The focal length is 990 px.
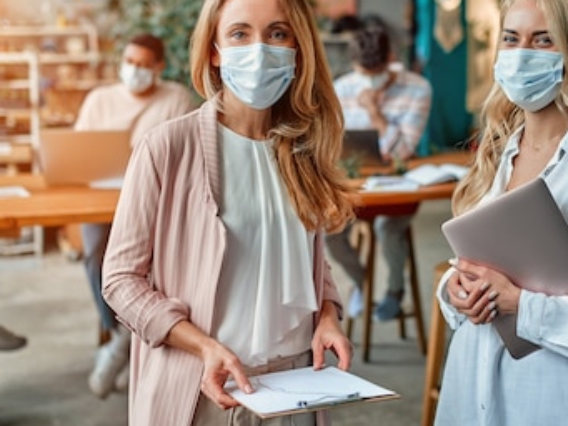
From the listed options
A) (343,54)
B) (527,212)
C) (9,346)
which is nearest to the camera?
(527,212)

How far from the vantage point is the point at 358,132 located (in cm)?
469

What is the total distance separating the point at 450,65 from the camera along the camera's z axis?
10718 mm

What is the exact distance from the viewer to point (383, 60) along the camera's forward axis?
17.3ft

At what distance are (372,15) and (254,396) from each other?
9.68 m

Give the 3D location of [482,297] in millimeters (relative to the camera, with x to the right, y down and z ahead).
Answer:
(351, 149, 1738)

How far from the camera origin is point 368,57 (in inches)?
206

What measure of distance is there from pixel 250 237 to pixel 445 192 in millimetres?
2548

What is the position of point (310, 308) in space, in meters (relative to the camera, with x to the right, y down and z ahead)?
(0.05, 0.18, 1.82)

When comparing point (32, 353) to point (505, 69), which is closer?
point (505, 69)

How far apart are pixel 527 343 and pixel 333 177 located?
477 mm

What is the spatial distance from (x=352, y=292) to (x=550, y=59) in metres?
3.98

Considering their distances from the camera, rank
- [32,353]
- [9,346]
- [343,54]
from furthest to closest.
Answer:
[343,54] > [32,353] > [9,346]

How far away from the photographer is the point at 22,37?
9420 millimetres

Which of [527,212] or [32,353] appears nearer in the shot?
[527,212]

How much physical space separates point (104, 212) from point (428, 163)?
1.82 meters

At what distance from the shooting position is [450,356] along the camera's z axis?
1946mm

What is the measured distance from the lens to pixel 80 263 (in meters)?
7.70

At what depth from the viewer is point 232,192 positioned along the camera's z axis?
5.80 ft

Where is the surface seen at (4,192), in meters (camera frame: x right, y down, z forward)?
(-1.16, -0.09, 4.13)

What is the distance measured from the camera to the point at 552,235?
1.66 meters

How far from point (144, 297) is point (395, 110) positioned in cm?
378

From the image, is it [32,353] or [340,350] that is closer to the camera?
[340,350]
